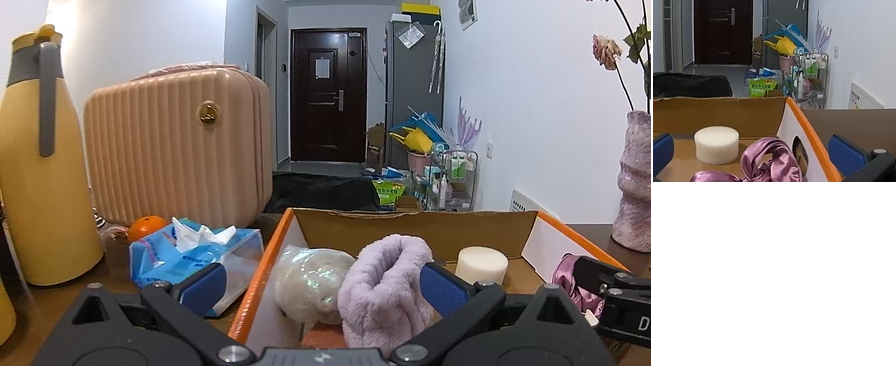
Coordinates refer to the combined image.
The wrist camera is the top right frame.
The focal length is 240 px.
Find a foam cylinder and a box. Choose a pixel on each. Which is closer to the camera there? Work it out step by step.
Foam cylinder: at (715, 144), depth ≈ 29.0 cm
Box: at (815, 137), depth ≈ 22.7 cm
Comparison: 22.7 < 29.0
Answer: box
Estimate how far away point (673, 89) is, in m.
1.215
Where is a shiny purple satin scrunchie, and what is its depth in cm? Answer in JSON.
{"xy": [751, 171], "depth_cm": 20.9}
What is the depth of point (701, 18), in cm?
451.0
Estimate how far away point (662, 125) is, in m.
0.349
